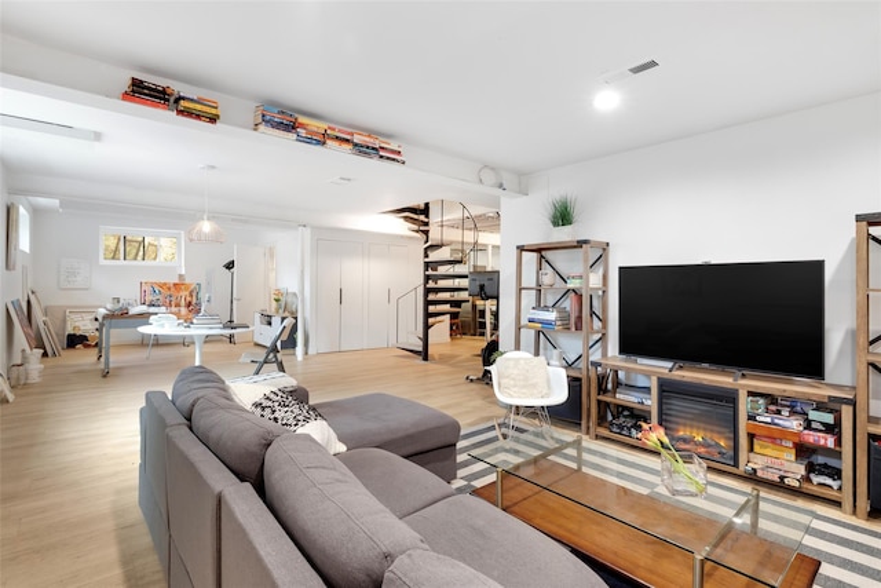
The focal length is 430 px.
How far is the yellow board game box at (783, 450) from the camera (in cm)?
276.8
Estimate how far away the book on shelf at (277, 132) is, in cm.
306.7
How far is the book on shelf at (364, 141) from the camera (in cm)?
353.0
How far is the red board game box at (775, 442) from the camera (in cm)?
275.3
